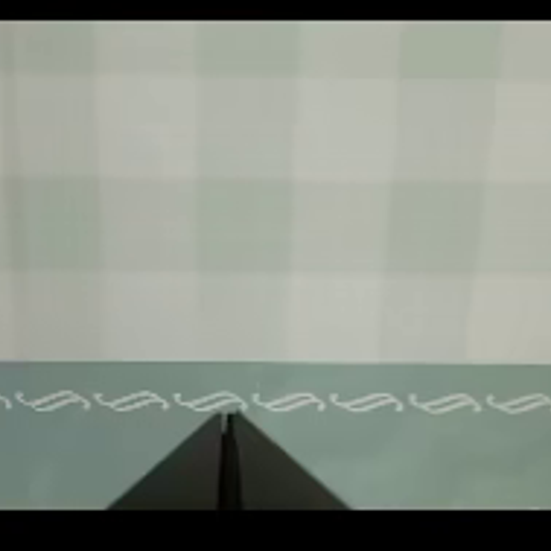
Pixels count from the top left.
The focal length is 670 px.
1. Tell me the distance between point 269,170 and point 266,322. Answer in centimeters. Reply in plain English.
The direct distance between point 269,170 and point 266,322 works out to 7 cm.
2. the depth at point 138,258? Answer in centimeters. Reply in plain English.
The photo places point 138,258 at a depth of 29 cm.
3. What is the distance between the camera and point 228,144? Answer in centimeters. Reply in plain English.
Point 228,144 sits 28 cm from the camera.
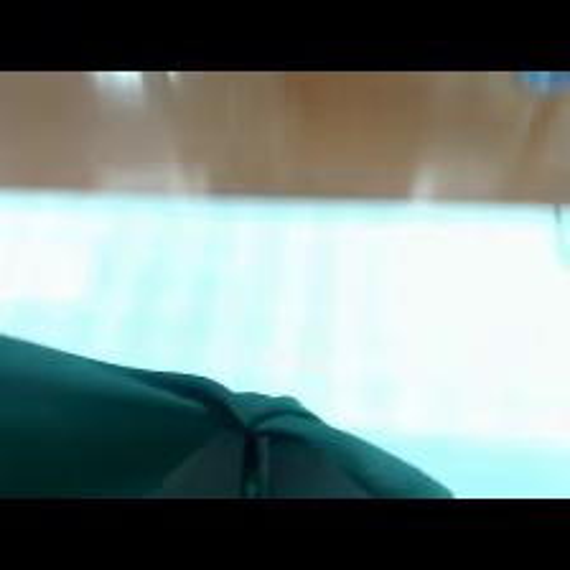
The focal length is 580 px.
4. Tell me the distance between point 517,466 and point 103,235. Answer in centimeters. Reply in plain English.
The direct distance between point 517,466 and point 103,235 works out to 60 cm.
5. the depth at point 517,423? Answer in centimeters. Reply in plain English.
The photo places point 517,423 at a depth of 64 cm.
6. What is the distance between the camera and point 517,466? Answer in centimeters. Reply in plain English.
Point 517,466 sits 61 cm from the camera.
